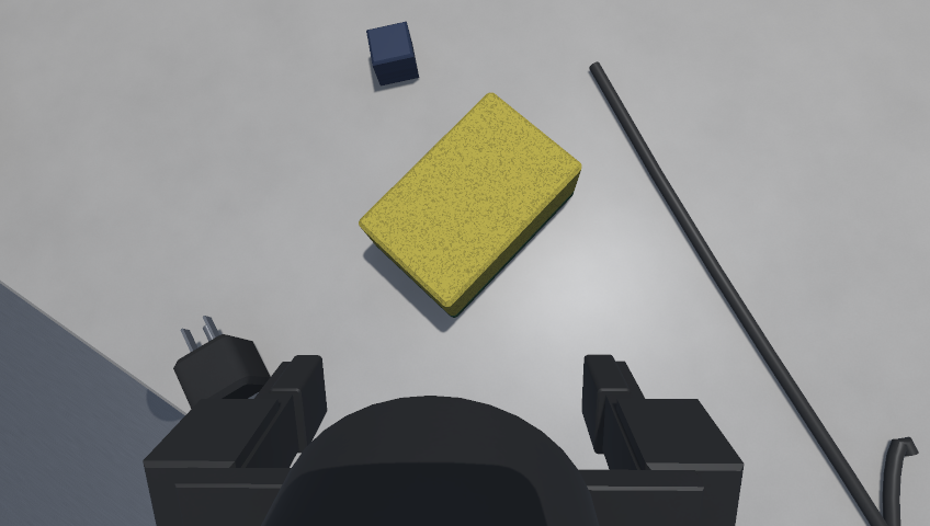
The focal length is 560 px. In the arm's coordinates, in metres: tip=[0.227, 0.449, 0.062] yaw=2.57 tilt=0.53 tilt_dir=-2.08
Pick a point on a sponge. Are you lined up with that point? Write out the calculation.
Sponge: pixel (472, 203)
Where the gripper would land: (475, 390)
Error right in the picture: about 0.001 m
Error up in the picture: about 0.090 m
Picture right, in the arm's axes = (cos(yaw), sin(yaw)) = (cos(2.57), sin(2.57)) = (-0.841, 0.541)
Picture up, in the arm's axes = (-sin(yaw), cos(yaw)) = (-0.541, -0.841)
Move = error right * picture right + error up * picture up = 0.001 * (-0.841, 0.541) + 0.090 * (-0.541, -0.841) = (-0.050, -0.075) m
Goal = tip + move = (0.227, 0.449) + (-0.050, -0.075) = (0.177, 0.374) m
Length of the move = sqrt((-0.050)^2 + (-0.075)^2) = 0.090 m
Lined up (within 0.02 m)? 0.090 >= 0.02, so no
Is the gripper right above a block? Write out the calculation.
Block: pixel (393, 54)
Where the gripper would land: (475, 390)
Error right in the picture: about -0.044 m
Error up in the picture: about 0.185 m
Picture right, in the arm's axes = (cos(yaw), sin(yaw)) = (cos(2.57), sin(2.57)) = (-0.841, 0.541)
Picture up, in the arm's axes = (-sin(yaw), cos(yaw)) = (-0.541, -0.841)
Move = error right * picture right + error up * picture up = -0.044 * (-0.841, 0.541) + 0.185 * (-0.541, -0.841) = (-0.063, -0.179) m
Goal = tip + move = (0.227, 0.449) + (-0.063, -0.179) = (0.164, 0.270) m
Length of the move = sqrt((-0.063)^2 + (-0.179)^2) = 0.190 m
Lined up (within 0.02 m)? 0.190 >= 0.02, so no
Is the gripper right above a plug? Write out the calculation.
Plug: pixel (219, 367)
Where the gripper would land: (475, 390)
Error right in the picture: about -0.121 m
Error up in the picture: about 0.011 m
Picture right, in the arm's axes = (cos(yaw), sin(yaw)) = (cos(2.57), sin(2.57)) = (-0.841, 0.541)
Picture up, in the arm's axes = (-sin(yaw), cos(yaw)) = (-0.541, -0.841)
Move = error right * picture right + error up * picture up = -0.121 * (-0.841, 0.541) + 0.011 * (-0.541, -0.841) = (0.096, -0.075) m
Goal = tip + move = (0.227, 0.449) + (0.096, -0.075) = (0.323, 0.374) m
Length of the move = sqrt(0.096^2 + (-0.075)^2) = 0.122 m
Lined up (within 0.02 m)? 0.122 >= 0.02, so no
